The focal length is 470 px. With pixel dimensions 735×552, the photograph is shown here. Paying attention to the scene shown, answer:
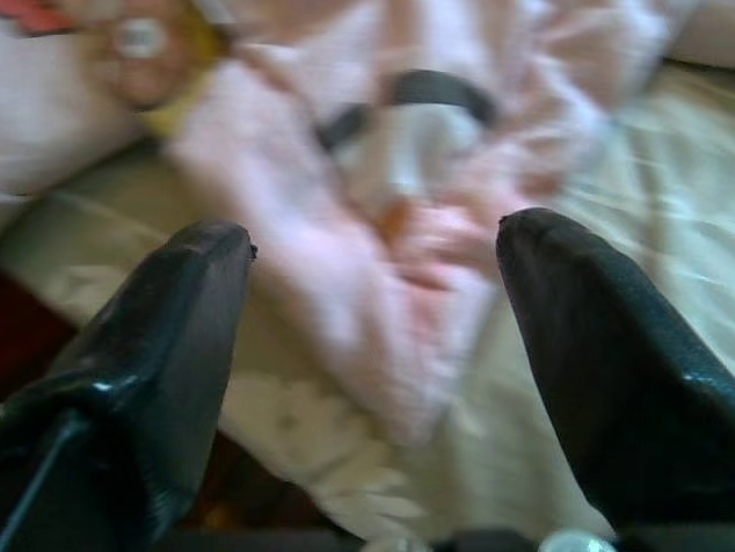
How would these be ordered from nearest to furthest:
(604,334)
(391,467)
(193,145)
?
(604,334) → (193,145) → (391,467)

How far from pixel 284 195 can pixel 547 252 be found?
0.315ft

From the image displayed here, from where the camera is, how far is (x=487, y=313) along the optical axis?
0.181 m

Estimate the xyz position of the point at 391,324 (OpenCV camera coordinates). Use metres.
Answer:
(0.008, 0.017, 0.161)

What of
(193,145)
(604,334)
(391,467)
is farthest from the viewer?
(391,467)

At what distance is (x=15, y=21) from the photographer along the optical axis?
177 mm

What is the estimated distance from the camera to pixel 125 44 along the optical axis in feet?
0.542

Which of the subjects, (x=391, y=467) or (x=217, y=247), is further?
(x=391, y=467)

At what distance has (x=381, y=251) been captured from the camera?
16.4 cm

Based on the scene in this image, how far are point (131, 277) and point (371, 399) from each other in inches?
4.50

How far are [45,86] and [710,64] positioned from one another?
28.0 centimetres

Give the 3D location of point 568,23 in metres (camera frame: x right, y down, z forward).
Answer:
(0.078, -0.098, 0.178)

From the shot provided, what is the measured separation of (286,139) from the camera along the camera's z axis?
15.4cm

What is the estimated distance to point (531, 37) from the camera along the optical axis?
17.6cm

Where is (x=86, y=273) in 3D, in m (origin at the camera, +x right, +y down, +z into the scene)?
(-0.124, -0.001, 0.202)

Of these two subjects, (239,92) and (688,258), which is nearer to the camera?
(239,92)

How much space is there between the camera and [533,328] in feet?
0.289

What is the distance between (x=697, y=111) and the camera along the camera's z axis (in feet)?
0.670

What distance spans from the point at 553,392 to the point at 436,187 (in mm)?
103

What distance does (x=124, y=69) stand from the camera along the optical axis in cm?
16.5

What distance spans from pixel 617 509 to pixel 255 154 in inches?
5.19

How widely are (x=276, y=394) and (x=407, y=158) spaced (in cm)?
10.5
